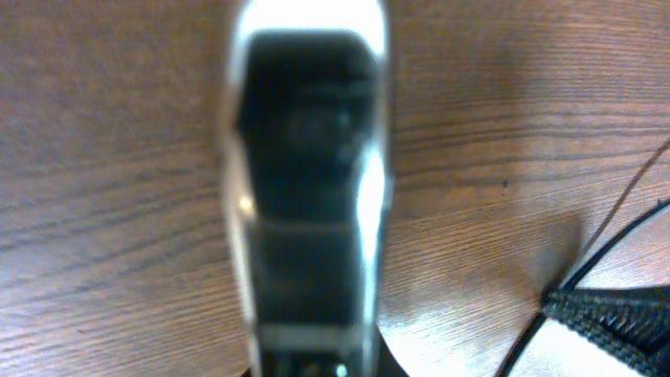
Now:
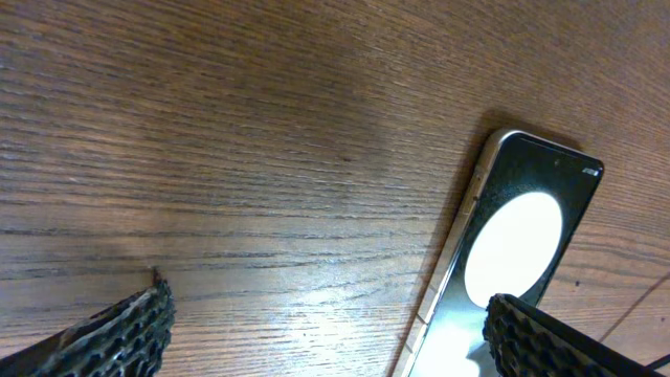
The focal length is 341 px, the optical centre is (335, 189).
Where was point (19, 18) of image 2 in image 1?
out of view
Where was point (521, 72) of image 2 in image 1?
out of view
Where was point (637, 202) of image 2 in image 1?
[554, 62]
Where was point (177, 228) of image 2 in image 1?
out of view
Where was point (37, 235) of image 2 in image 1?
out of view
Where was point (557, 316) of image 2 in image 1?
[492, 231]
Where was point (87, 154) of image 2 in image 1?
out of view
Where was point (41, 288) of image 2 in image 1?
out of view
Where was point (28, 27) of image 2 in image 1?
out of view
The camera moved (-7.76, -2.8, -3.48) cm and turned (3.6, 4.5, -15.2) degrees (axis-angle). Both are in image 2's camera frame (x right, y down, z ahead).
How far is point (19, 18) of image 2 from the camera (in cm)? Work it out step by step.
Same point in image 1: out of view, so can't triangulate
Depth by eye ≈ 6.7 cm
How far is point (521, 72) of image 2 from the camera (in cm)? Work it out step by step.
Same point in image 1: out of view, so can't triangulate
Depth by eye ≈ 12.4 cm
